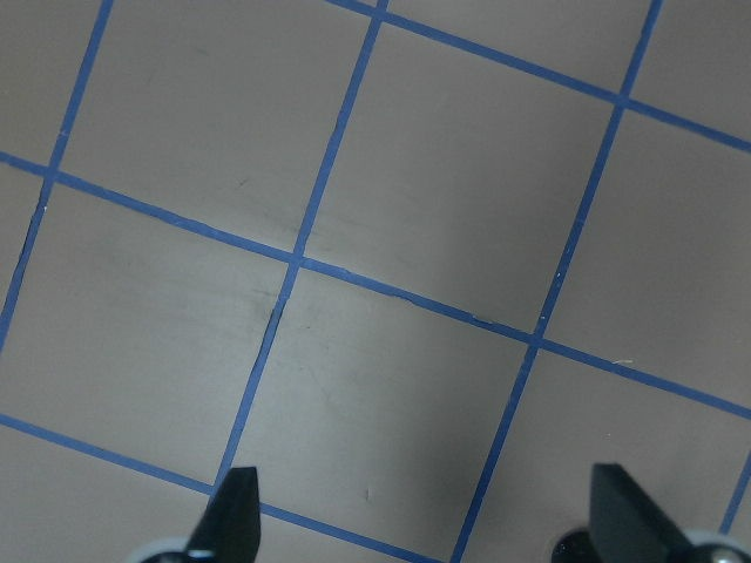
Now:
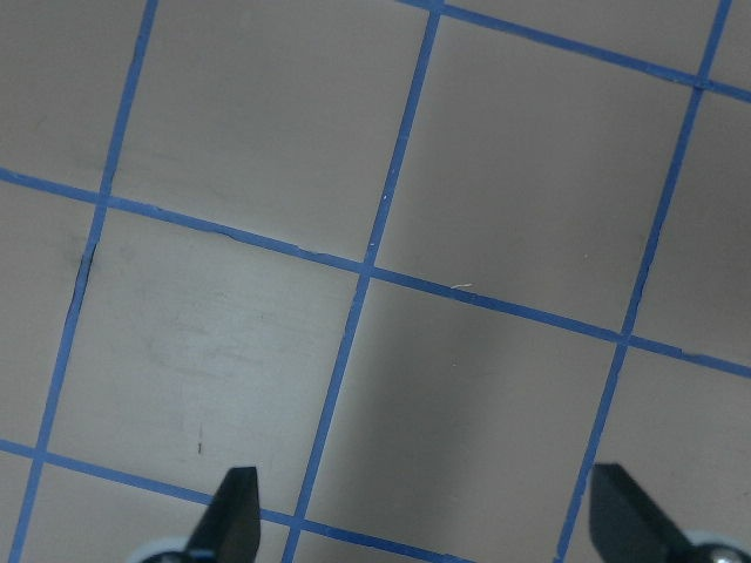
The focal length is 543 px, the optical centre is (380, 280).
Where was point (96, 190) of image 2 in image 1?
[290, 250]
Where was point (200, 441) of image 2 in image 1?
[367, 489]
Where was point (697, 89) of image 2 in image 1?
out of view
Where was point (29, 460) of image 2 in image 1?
[207, 496]
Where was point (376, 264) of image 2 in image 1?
[545, 336]
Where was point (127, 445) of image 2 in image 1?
[299, 488]
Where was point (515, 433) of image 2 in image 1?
[661, 501]
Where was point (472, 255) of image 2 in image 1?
[635, 334]
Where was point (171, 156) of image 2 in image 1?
[363, 224]
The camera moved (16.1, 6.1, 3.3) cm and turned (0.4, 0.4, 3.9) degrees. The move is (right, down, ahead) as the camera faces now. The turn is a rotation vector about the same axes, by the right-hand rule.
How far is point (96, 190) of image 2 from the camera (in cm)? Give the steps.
Match in image 1: (290, 250)
Lens distortion: small
Corrected for the turn = (290, 250) rotated by (-0.4, -0.4, -3.9) degrees = (284, 260)
Parallax in x = 284 - 96 = 188 px
Pixels from centre = 284 - 380 = -96 px
Depth = (focal length * move right - pixels from centre * move ahead) / parallax = (543 * 16.1 - (-96) * 3.3) / 188 = (8742.3 - (-316.8)) / 188 = 9059.1 / 188 = 48.2 cm
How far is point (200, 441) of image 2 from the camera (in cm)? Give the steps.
Match in image 1: (367, 489)
Lens distortion: small
Corrected for the turn = (367, 489) rotated by (-0.4, -0.4, -3.9) degrees = (378, 494)
Parallax in x = 378 - 200 = 178 px
Pixels from centre = 378 - 380 = -2 px
Depth = (focal length * move right - pixels from centre * move ahead) / parallax = (543 * 16.1 - (-2) * 3.3) / 178 = (8742.3 - (-6.6)) / 178 = 8748.9 / 178 = 49.2 cm
